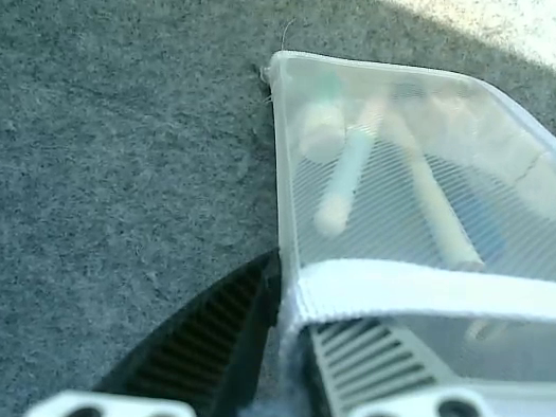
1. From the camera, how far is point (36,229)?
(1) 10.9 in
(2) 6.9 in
1
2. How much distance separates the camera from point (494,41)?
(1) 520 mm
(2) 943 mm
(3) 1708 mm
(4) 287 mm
4
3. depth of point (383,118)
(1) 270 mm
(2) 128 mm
1
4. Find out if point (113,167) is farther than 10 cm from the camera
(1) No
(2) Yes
2
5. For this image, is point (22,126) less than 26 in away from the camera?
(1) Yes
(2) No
1
